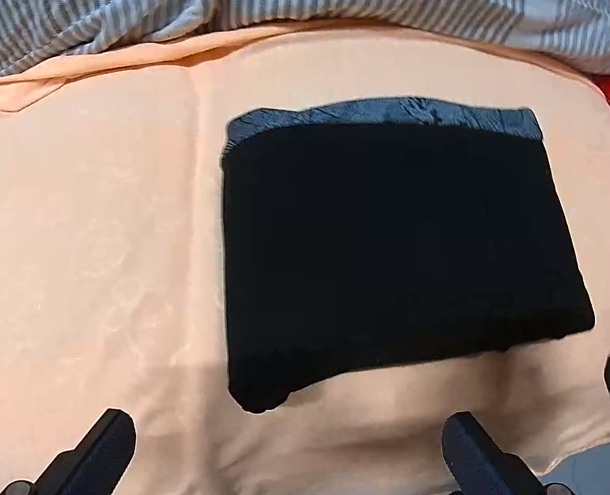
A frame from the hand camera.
How far do you reckon the spot at (x=417, y=368) is from the spot at (x=282, y=190)? I need it in cm. 17.2 centimeters
Under 20 centimeters from the camera, the spot at (x=282, y=190)? No
Need depth of the spot at (x=296, y=413) from the camera. I need it in cm. 26.1 centimeters
